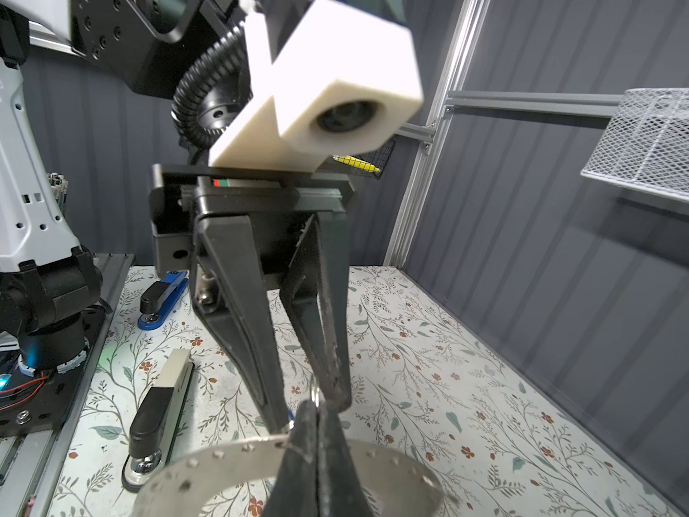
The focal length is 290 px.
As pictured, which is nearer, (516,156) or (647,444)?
(647,444)

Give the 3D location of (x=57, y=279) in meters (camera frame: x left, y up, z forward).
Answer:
(0.328, -0.022, 0.302)

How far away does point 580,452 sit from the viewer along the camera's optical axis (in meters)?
0.48

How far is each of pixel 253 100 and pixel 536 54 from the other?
0.74 m

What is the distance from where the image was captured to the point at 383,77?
71 millimetres

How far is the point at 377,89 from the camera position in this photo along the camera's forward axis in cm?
7.2

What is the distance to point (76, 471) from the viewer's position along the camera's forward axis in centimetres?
27.2

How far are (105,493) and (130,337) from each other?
0.706 ft

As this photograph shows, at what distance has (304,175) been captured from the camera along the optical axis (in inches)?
5.75

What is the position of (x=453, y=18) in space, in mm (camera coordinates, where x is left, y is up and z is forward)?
(-261, 544, 716)

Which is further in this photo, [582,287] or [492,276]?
[492,276]

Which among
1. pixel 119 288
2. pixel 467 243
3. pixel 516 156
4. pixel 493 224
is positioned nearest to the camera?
pixel 119 288

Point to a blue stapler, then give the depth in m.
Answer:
[163,293], 0.470 m

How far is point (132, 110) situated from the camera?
0.53 m

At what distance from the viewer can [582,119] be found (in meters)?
0.55

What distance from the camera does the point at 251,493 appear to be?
0.30 metres

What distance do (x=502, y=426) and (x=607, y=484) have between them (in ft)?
0.43

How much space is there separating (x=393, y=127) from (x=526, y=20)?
0.76 metres
